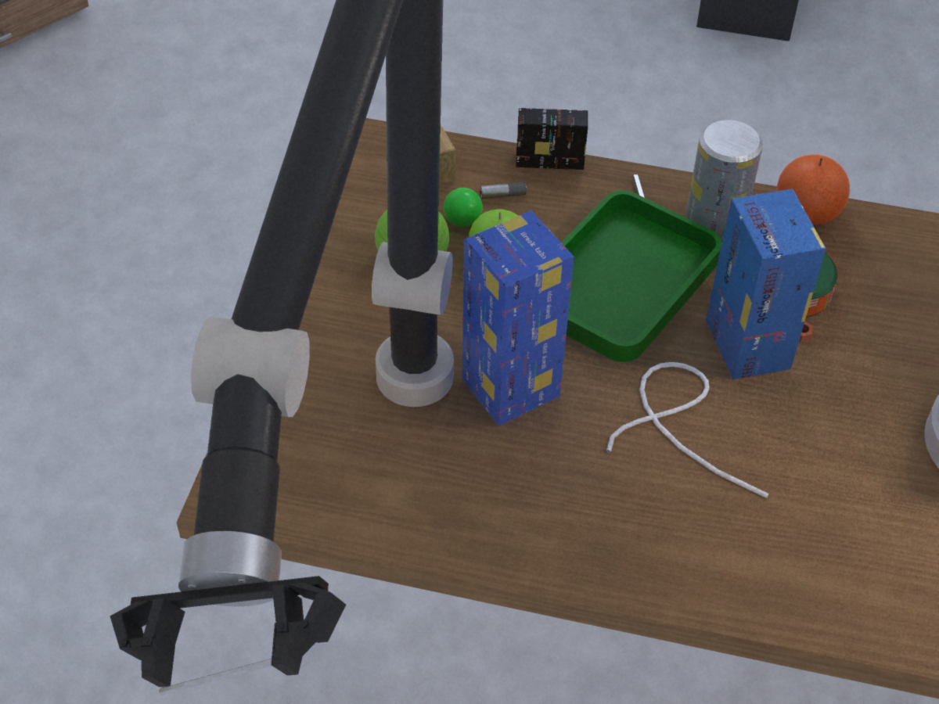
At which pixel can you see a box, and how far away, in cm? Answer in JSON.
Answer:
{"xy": [515, 316], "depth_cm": 127.9}

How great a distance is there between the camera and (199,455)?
2.27 meters

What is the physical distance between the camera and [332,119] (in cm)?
96.9

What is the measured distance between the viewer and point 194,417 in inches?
91.32

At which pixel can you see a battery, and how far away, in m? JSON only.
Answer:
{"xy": [503, 190], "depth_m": 1.592}

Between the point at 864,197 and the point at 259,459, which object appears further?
the point at 864,197

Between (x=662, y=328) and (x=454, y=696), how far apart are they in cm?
76.7

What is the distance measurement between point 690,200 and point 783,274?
24.6 cm

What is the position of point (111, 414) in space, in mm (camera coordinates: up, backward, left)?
(-102, -2320, 582)

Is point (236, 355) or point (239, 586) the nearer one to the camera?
point (239, 586)

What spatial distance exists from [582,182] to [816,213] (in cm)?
26.2

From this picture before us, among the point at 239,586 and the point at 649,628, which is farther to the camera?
the point at 649,628

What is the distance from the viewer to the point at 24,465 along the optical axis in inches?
88.72

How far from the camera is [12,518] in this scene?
7.180 feet

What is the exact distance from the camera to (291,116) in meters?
2.80

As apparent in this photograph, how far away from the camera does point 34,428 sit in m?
2.30

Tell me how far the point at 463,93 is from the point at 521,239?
64.35 inches

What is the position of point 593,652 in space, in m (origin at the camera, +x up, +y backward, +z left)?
(-0.433, -2.053, -0.178)

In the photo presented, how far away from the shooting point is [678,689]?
2.02 m
